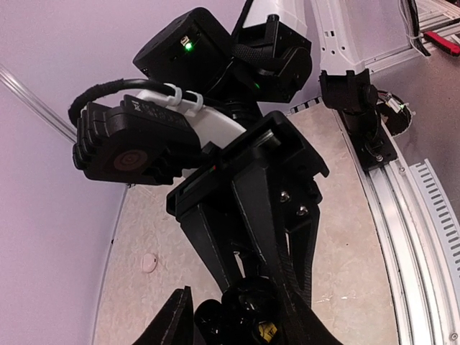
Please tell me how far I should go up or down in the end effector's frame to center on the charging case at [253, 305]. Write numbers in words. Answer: down by five millimetres
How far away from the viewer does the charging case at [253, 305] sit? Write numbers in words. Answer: ninety-six millimetres
